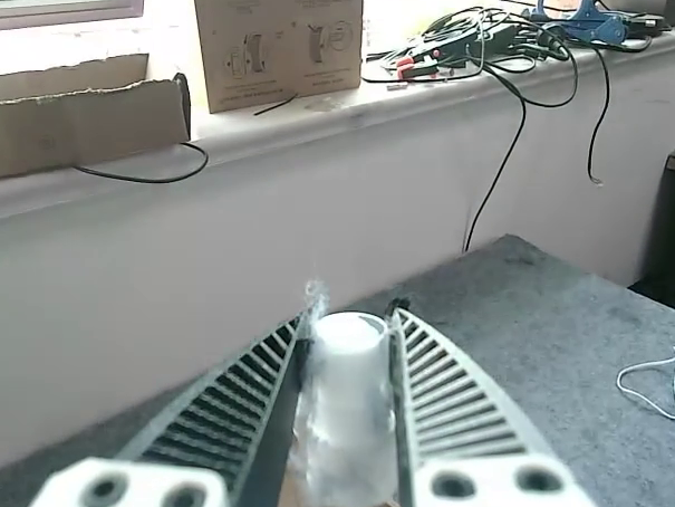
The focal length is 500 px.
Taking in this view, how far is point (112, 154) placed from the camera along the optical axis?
397mm

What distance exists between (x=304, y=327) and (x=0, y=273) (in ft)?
1.292

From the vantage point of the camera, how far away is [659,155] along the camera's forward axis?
3.534 feet

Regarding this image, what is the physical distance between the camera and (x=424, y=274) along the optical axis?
0.772 meters

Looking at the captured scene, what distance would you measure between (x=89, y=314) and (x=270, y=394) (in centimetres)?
43.0

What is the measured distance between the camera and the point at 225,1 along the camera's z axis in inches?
18.42

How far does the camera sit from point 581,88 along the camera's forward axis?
810 millimetres

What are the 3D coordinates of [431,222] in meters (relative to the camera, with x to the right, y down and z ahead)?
(0.135, -0.044, 0.729)

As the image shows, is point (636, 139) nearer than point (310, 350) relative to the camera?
No

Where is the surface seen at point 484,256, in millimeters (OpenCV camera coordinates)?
(239, 4, 822)

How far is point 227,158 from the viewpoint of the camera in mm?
485

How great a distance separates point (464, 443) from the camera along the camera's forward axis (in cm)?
8.7

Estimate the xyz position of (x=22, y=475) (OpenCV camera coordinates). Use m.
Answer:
(-0.299, 0.210, 0.476)

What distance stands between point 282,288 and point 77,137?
293mm

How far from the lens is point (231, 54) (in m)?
0.492

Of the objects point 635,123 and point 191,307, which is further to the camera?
point 635,123

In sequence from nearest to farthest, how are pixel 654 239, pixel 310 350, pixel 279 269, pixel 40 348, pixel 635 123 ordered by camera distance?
1. pixel 310 350
2. pixel 40 348
3. pixel 279 269
4. pixel 635 123
5. pixel 654 239

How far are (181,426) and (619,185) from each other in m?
1.110

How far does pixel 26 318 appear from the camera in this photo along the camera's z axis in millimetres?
441

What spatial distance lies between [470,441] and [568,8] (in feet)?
3.050

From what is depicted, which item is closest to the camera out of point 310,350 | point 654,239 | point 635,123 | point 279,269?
point 310,350

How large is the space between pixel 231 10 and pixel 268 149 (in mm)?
132

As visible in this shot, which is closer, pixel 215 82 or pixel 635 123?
pixel 215 82
